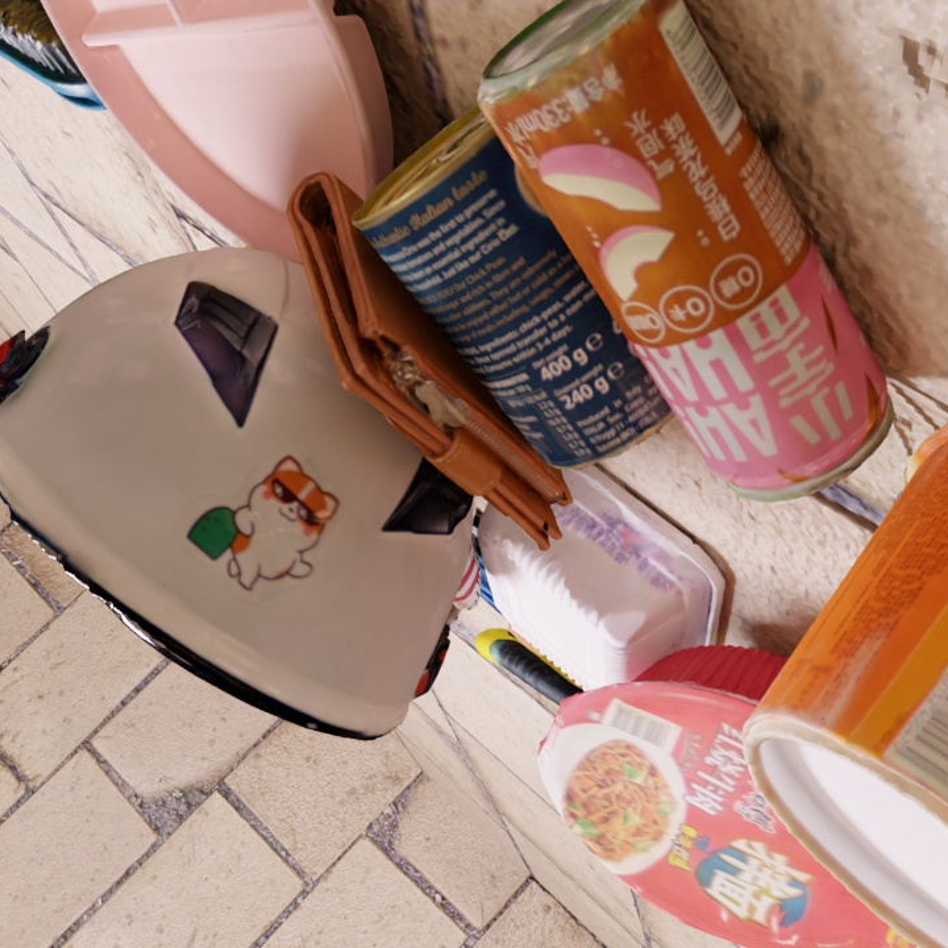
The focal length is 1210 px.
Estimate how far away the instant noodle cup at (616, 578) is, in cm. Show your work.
Endpoints: (487, 509), (667, 654)
Physical span ≈ 12.5 cm
Span in the image = √((667 - 487)² + (654 - 509)²) = 231 px
Distance = focal length × physical span / span in the image = 1210 × 12.5 / 231 = 65.5 cm
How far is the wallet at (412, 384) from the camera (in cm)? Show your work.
Endpoints: (288, 200), (543, 549)
Physical span ≈ 16.0 cm
Span in the image = √((543 - 288)² + (549 - 200)²) = 432 px
Distance = focal length × physical span / span in the image = 1210 × 16.0 / 432 = 44.8 cm
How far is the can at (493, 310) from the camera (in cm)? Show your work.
Endpoints: (414, 152), (615, 455)
Physical span ≈ 12.1 cm
Span in the image = √((615 - 414)² + (455 - 152)²) = 364 px
Distance = focal length × physical span / span in the image = 1210 × 12.1 / 364 = 40.2 cm
